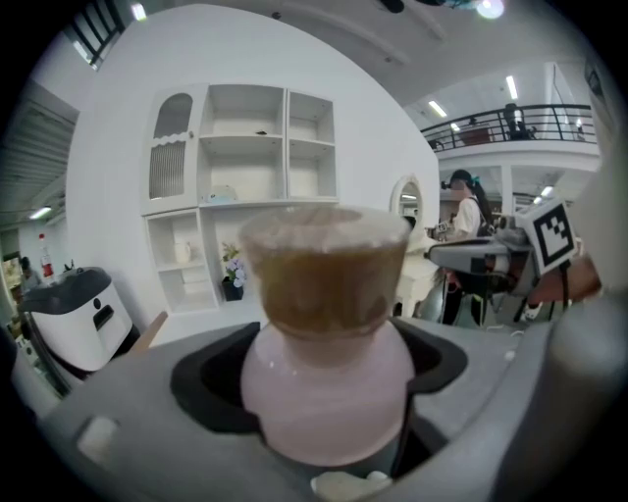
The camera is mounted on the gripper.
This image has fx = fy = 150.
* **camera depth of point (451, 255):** 6.0 inches.
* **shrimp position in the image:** No shrimp visible.
